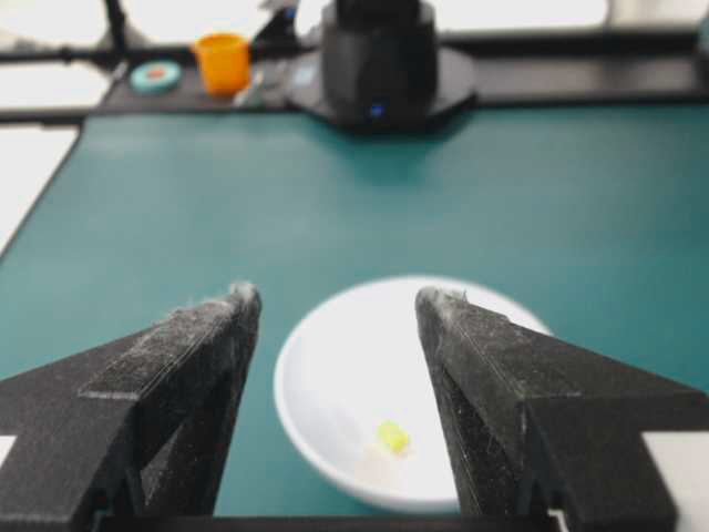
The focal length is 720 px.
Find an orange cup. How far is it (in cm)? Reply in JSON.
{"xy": [223, 52], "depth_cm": 76.0}
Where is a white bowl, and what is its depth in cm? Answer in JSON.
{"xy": [350, 366], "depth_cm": 43.4}
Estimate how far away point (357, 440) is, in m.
0.41
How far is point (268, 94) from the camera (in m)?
0.78
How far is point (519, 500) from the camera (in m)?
0.11
